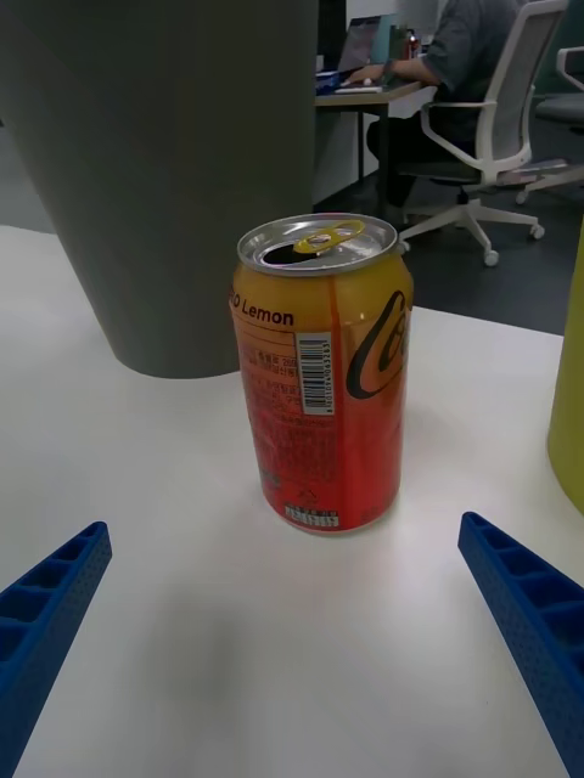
breadth of the can located at (321, 328):
6 cm
longest side of the can located at (321, 328):
13 cm
depth of the can located at (321, 328):
15 cm
